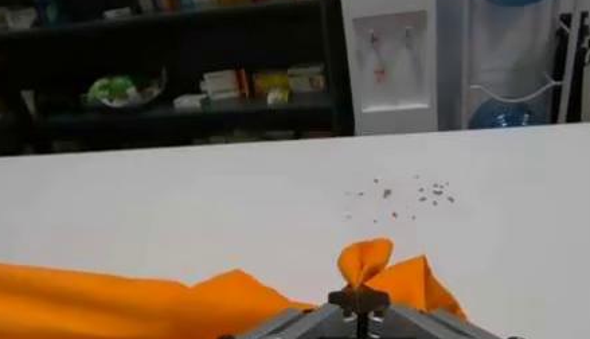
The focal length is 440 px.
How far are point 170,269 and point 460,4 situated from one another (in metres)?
1.639

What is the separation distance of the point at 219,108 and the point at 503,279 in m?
1.623

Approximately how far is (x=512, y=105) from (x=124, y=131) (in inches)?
70.68

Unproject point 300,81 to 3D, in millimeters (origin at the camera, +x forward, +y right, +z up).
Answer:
(1853, 26, 363)

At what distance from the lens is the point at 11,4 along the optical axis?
2.168 metres

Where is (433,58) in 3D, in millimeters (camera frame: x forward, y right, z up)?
(1455, 465, 371)

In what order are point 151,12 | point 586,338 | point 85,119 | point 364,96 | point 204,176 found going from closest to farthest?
point 586,338, point 204,176, point 364,96, point 151,12, point 85,119

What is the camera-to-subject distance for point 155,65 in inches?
83.29

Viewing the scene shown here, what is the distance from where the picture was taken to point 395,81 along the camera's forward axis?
153.5 cm

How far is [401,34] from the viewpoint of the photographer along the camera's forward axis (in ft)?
4.727

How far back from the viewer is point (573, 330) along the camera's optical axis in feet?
0.945

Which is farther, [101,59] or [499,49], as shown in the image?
[101,59]

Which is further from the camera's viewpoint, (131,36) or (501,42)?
(131,36)

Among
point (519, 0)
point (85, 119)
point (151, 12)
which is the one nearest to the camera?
point (519, 0)

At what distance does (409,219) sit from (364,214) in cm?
4.8

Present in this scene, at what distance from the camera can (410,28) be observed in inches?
55.96

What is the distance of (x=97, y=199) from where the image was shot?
1.945ft

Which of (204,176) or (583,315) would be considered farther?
(204,176)

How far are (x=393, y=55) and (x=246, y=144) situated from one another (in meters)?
0.986

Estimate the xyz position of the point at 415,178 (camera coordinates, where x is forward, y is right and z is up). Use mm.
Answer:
(499, 140, -10)

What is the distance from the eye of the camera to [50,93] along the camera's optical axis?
2.163 metres

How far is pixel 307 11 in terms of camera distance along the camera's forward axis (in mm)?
1818

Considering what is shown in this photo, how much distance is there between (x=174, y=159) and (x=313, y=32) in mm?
1342
